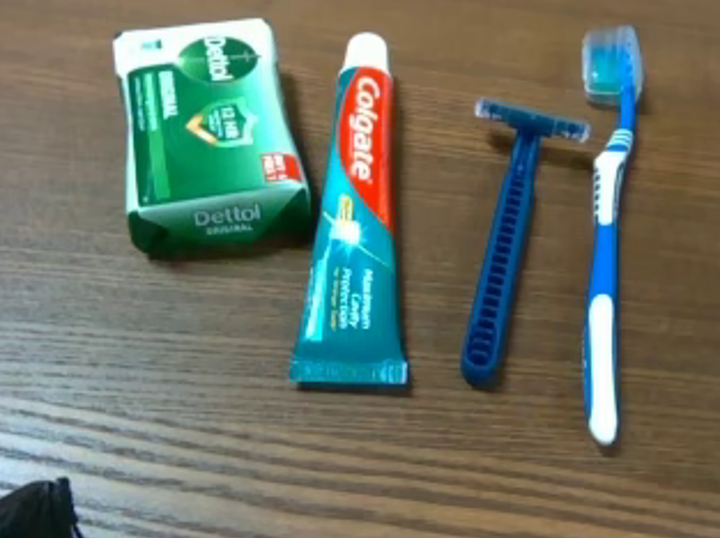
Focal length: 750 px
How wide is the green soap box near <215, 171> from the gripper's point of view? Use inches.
about 2.0in
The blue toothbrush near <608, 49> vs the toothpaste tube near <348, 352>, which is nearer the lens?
the toothpaste tube
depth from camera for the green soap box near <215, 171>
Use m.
about 0.235m
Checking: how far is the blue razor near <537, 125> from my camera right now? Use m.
about 0.284m
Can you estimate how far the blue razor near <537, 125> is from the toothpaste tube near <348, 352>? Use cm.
about 11.8cm
